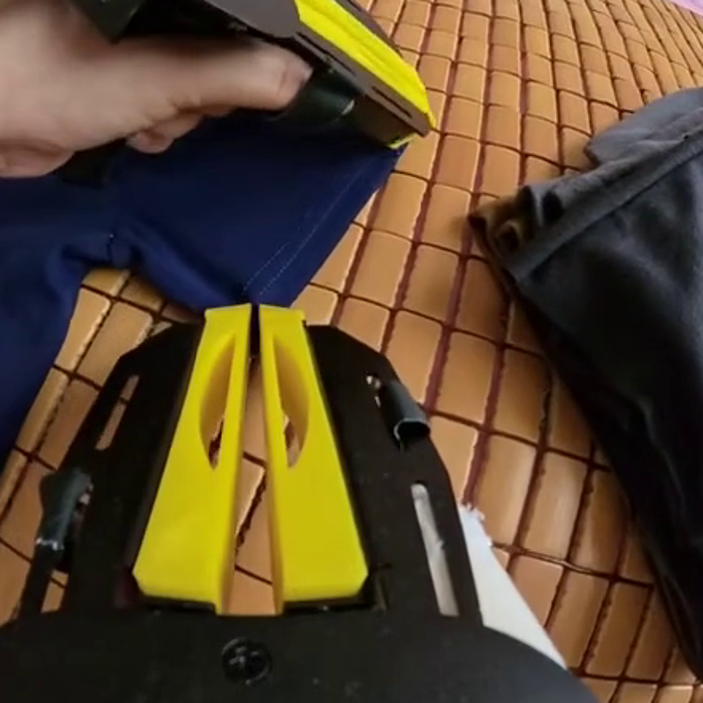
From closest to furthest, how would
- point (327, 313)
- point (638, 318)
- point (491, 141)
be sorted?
point (638, 318), point (327, 313), point (491, 141)

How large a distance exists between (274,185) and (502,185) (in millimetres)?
135

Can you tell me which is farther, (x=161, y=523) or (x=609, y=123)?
(x=609, y=123)

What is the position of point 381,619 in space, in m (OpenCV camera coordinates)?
(0.005, 0.034, 0.053)

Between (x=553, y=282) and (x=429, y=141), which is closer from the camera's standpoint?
(x=553, y=282)

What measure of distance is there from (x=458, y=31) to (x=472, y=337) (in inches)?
10.87

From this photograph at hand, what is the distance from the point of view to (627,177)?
0.612ft

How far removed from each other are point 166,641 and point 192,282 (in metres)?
0.19

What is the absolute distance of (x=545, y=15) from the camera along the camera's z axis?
343mm

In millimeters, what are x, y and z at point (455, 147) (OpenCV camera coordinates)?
(69, -124, 262)

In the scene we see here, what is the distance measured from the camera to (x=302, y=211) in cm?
22.8

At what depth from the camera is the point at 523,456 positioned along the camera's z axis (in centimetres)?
19.7

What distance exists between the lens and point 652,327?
0.512 ft

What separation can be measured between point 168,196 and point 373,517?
217 mm

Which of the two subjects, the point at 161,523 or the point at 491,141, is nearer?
the point at 161,523

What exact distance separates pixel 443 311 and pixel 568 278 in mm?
63

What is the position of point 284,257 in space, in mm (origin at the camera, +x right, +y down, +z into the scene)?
(-33, -47, 219)

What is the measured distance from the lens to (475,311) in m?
0.22

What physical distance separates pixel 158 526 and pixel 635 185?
0.23 metres

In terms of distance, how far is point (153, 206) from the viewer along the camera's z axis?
0.730 feet

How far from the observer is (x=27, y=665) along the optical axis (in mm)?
38

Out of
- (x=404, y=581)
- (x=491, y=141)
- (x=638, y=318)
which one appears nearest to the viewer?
(x=404, y=581)

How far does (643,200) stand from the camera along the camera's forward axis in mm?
177
